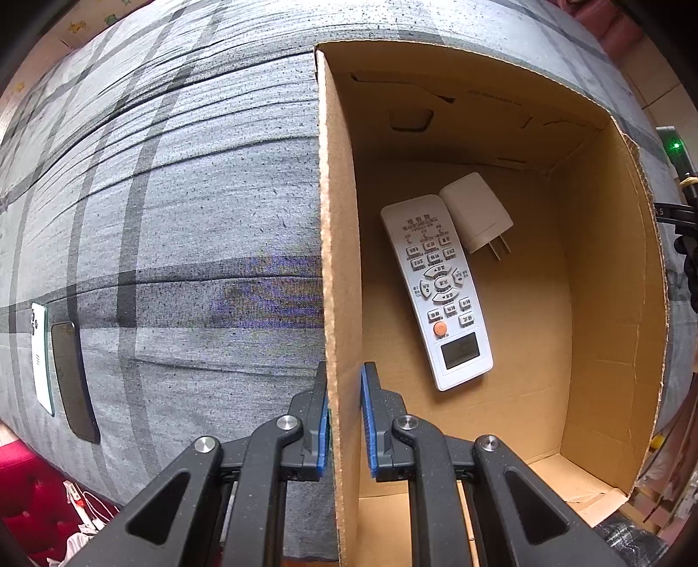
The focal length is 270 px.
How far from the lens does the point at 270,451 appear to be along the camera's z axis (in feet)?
0.216

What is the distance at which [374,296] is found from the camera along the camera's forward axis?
18.6 cm

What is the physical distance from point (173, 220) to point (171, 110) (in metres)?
0.160

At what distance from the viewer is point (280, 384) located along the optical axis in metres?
0.188

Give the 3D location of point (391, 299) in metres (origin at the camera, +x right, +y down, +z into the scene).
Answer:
(0.033, -0.001, 0.186)

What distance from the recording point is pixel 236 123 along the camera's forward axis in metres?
0.201

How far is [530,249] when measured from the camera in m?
0.187

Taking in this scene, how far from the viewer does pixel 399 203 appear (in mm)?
169

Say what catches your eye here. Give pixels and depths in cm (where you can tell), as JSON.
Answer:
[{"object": "cardboard box", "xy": [338, 244], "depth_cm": 9.1}, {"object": "dark phone", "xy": [74, 380]}, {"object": "white remote control", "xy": [436, 290], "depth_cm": 16.9}, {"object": "white plug adapter", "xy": [476, 214], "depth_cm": 16.7}, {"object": "white phone", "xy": [39, 358]}, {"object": "grey checked bedspread", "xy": [175, 218], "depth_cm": 19.7}]

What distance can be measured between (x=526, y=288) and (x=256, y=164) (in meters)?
0.250

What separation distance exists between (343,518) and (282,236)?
0.596 ft

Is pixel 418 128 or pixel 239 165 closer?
pixel 418 128

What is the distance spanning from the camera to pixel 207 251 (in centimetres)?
19.5

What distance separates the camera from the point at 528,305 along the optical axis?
185mm

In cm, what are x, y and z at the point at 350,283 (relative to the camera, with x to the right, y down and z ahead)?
(0.2, -0.7, 10.4)

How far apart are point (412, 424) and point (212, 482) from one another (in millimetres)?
63

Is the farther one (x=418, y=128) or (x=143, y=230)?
(x=143, y=230)

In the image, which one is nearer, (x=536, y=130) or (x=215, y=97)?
(x=536, y=130)
